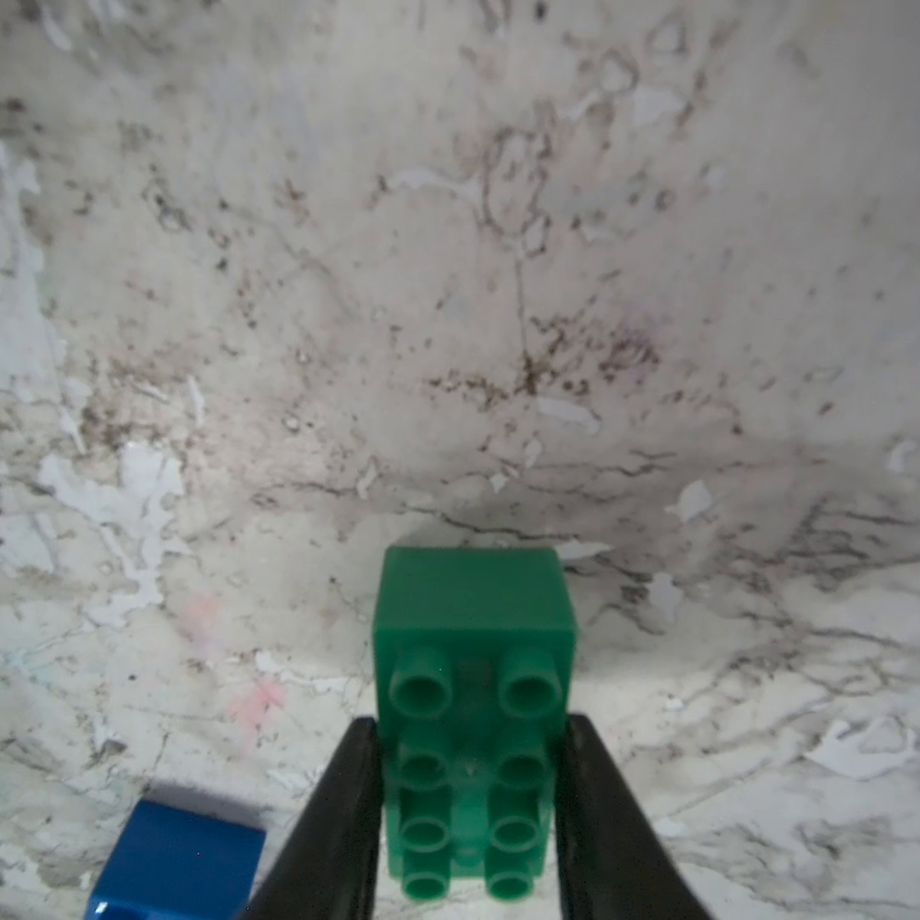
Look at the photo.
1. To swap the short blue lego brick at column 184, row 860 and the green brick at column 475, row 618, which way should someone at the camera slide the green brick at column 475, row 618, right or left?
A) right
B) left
B)
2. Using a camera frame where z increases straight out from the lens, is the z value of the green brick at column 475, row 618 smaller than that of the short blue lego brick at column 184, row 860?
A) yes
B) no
A)
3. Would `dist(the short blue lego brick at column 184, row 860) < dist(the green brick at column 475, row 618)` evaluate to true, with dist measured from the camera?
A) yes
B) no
B)
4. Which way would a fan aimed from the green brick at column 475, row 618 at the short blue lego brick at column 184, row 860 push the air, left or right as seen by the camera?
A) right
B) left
B)
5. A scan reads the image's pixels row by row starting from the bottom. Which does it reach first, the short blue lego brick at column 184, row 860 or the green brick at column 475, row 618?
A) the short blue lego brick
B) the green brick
A)
